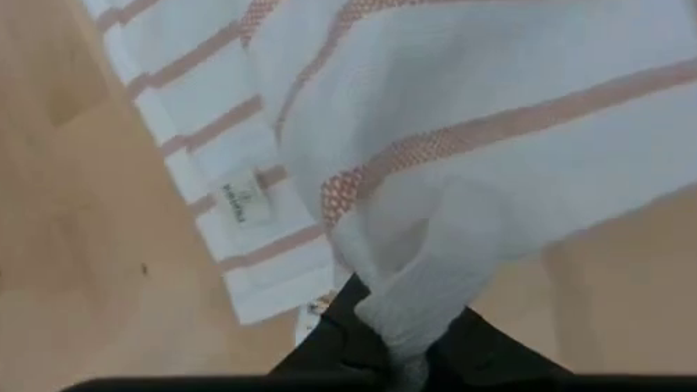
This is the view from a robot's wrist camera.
Of the two, the point at [77, 332] and the point at [549, 273], the one nearest the camera is the point at [549, 273].
From the camera's viewpoint, the farther of the point at [288, 209] and the point at [220, 321] is the point at [220, 321].
The point at [238, 356] sits twenty-six centimetres from the camera.
As the crow flies, the point at [220, 321] to the point at [213, 206] is seven centimetres.
From where the picture was taken, the point at [694, 217] is about seventeen centimetres away.
The distance from the camera to the point at [213, 206] is twenty-three centimetres.
